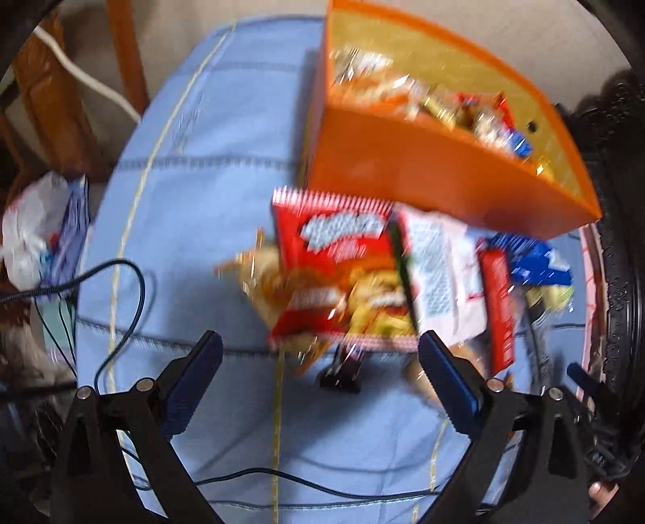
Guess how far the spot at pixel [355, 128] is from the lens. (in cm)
approximately 9.9 cm

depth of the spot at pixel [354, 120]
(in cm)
approximately 9.4 cm

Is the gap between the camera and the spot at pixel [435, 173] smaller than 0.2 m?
yep

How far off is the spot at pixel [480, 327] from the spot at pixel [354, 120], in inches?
approximately 6.6 in

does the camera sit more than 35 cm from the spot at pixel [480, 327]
nope

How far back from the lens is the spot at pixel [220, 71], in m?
approximately 0.210 m

